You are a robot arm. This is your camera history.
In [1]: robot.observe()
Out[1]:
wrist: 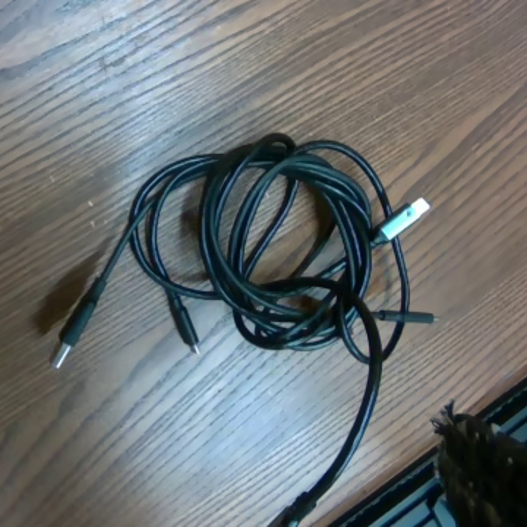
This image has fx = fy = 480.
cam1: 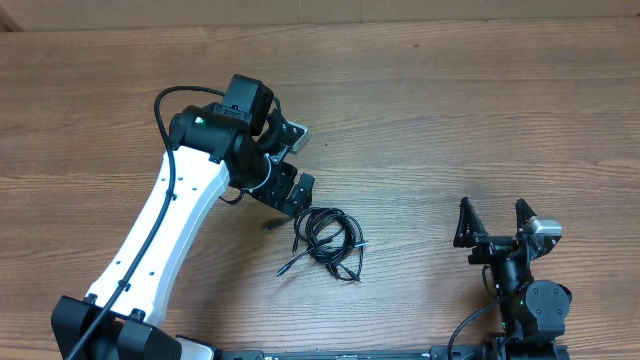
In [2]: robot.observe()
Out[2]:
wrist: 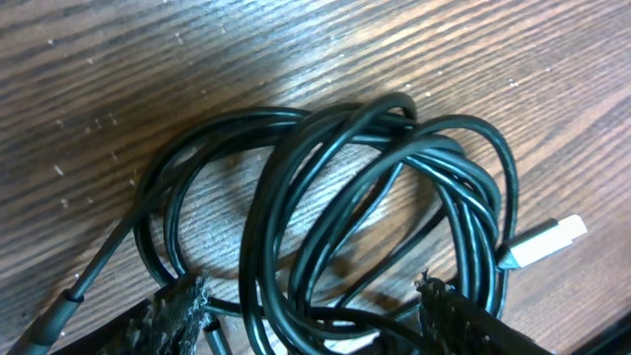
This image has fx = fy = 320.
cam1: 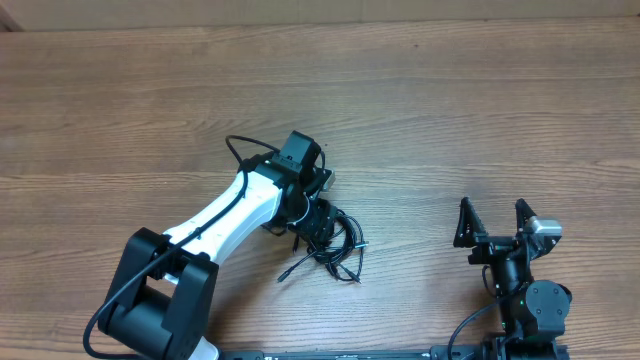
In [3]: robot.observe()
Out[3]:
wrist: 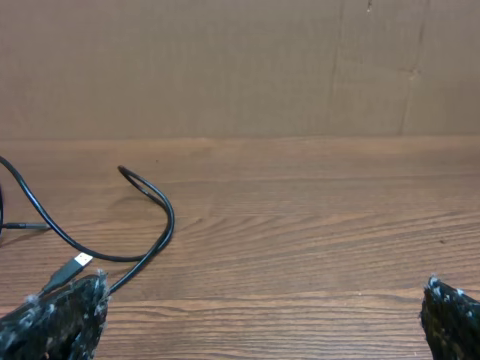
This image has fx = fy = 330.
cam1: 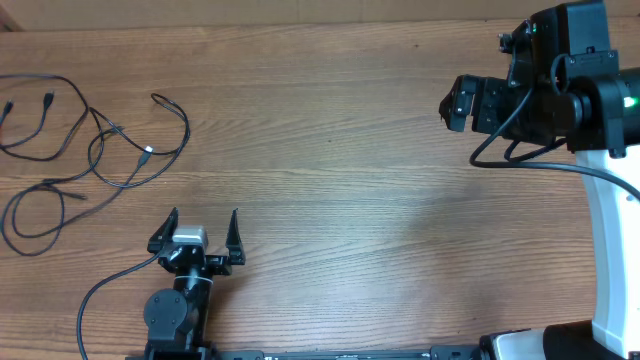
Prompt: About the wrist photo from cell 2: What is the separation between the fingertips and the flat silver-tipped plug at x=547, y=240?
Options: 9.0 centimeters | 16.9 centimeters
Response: 9.0 centimeters

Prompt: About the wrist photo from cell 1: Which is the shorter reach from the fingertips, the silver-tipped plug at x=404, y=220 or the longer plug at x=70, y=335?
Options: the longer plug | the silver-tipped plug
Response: the longer plug

